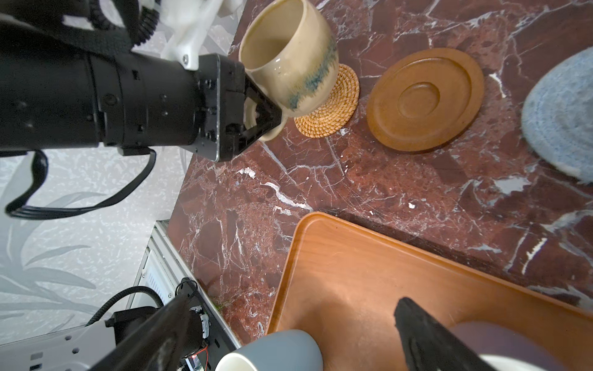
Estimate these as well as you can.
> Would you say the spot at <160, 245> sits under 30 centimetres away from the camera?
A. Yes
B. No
B
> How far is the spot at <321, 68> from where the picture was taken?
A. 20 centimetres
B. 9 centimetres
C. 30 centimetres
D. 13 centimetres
A
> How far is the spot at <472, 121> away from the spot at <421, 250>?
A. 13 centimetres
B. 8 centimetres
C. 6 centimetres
A
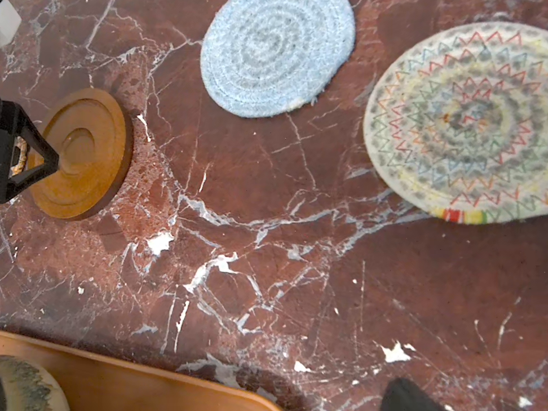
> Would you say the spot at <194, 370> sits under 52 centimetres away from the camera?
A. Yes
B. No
A
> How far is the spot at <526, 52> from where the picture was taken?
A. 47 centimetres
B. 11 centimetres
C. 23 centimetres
C
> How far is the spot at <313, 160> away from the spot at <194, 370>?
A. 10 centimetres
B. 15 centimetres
B
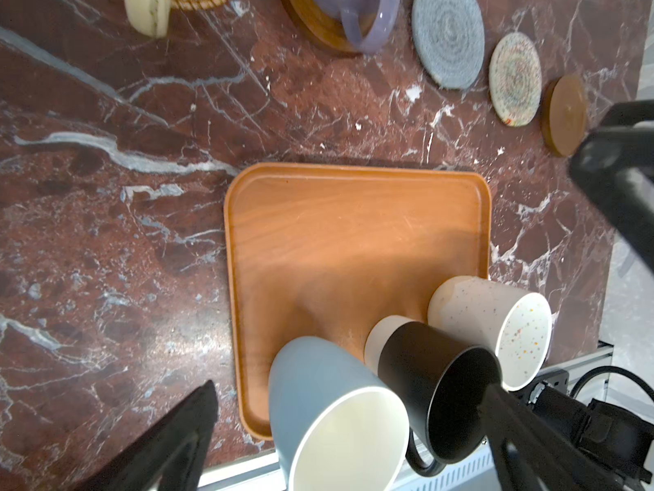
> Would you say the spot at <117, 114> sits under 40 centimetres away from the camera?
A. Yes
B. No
A
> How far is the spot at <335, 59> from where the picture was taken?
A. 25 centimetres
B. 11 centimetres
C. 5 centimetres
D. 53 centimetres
A
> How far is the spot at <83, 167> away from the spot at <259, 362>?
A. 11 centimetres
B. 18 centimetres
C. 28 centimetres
B
